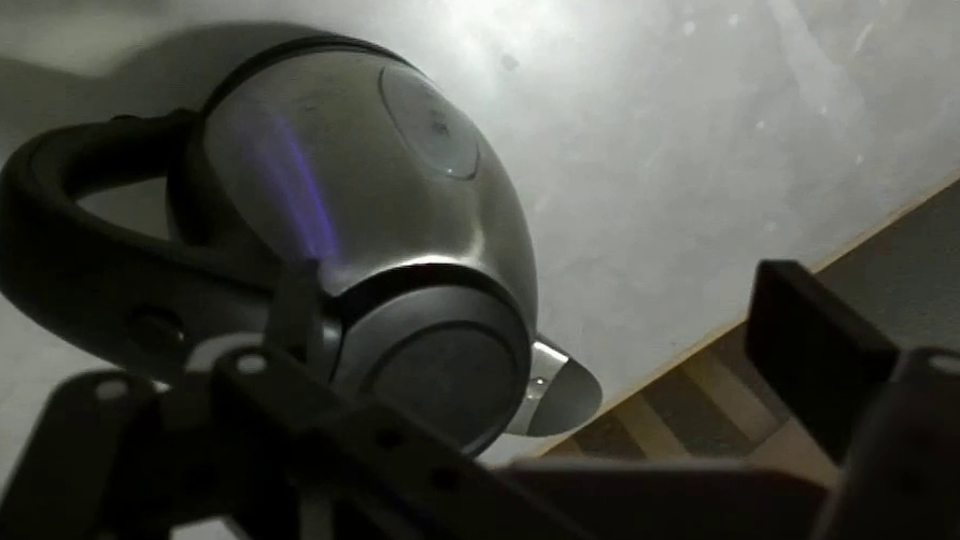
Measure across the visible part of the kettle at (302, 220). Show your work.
Physical span ≈ 18.6 cm
Endpoints: (14, 153), (535, 275)
Span in the image = √((535 − 14)² + (275 − 153)²) = 535 px
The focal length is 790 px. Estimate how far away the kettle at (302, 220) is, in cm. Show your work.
Depth = focal length × physical span / span in the image = 790 × 18.6 / 535 = 27.5 cm
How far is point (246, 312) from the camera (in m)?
0.23
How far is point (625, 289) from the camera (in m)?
0.52
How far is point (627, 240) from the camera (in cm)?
51.0
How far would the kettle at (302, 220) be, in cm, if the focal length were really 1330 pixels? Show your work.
Depth = focal length × physical span / span in the image = 1330 × 18.6 / 535 = 46.2 cm
